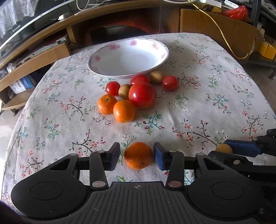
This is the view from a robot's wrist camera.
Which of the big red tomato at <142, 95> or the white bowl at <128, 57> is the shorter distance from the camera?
big red tomato
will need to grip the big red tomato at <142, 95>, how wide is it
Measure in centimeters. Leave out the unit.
4.1
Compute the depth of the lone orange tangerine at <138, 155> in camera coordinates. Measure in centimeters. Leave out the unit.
12.6
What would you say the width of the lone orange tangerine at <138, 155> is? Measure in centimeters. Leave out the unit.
3.0
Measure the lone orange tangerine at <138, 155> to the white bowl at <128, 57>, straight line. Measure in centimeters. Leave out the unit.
24.7
